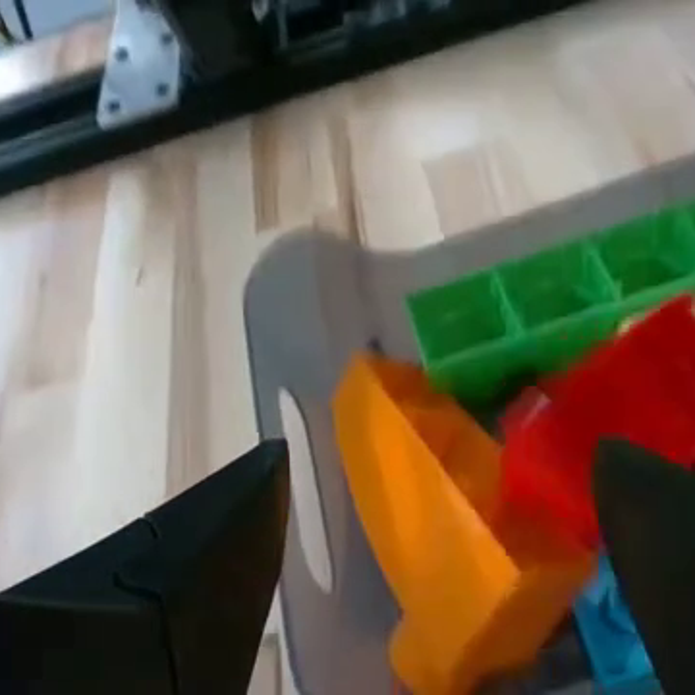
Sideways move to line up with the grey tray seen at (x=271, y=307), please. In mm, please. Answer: Left by 43 millimeters
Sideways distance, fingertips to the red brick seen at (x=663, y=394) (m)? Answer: Right by 0.056 meters
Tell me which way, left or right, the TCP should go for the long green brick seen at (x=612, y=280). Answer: Right
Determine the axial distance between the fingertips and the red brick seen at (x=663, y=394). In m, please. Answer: 0.042 meters
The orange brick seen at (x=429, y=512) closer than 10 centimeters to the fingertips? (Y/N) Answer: Y
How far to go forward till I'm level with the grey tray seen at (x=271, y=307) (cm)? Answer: 7.3 centimeters
